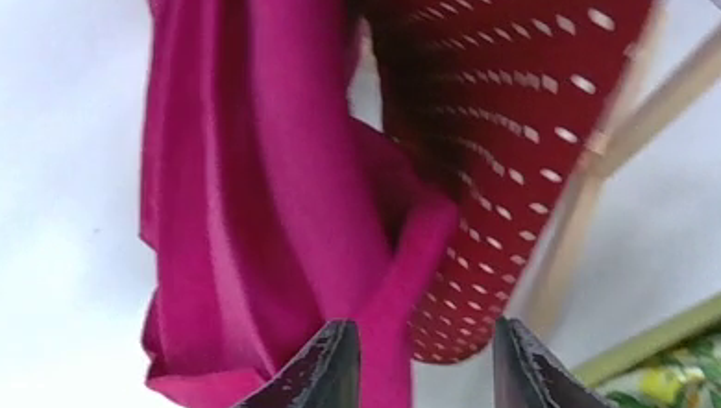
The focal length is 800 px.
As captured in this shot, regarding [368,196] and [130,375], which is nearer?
[368,196]

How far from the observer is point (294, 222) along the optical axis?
0.22 metres

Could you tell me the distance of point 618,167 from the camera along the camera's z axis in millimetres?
494

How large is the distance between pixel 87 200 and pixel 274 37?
0.34 m

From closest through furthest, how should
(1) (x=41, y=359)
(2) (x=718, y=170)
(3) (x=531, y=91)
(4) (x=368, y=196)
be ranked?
(3) (x=531, y=91) → (4) (x=368, y=196) → (1) (x=41, y=359) → (2) (x=718, y=170)

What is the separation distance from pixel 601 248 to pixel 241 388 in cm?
29.9

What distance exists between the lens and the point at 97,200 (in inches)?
19.38

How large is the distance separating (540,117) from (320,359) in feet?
0.30

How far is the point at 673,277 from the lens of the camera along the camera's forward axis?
1.702 ft

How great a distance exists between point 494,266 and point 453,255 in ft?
0.07

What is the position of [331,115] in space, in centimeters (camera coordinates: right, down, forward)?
(-0.7, -2.2, 20.4)

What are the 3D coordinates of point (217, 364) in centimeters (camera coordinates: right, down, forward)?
(-5.6, 6.4, 31.8)

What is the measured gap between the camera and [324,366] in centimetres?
11.5

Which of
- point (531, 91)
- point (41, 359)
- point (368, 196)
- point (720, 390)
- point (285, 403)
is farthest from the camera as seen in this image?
point (41, 359)

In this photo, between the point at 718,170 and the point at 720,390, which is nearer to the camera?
the point at 720,390

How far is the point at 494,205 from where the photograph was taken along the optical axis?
9.06 inches

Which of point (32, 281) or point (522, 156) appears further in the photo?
point (32, 281)

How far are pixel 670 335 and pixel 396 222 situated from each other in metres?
0.15

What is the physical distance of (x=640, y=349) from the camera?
0.33 m

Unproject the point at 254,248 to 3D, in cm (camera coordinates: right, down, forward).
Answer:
(-3.0, 1.3, 23.6)

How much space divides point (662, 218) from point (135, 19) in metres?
0.37

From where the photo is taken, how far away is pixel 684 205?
539mm

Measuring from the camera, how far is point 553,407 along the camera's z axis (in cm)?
9.6
